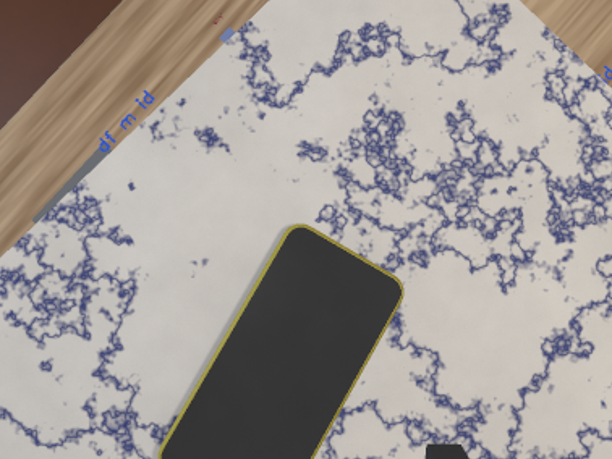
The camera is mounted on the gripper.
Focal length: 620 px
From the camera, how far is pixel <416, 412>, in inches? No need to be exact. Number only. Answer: 15
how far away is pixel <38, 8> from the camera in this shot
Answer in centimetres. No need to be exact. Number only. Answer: 124
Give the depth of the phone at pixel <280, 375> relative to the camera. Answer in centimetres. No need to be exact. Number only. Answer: 36
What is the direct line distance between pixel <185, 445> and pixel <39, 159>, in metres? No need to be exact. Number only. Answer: 0.19
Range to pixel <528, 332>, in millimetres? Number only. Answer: 380
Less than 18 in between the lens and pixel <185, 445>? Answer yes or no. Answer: yes
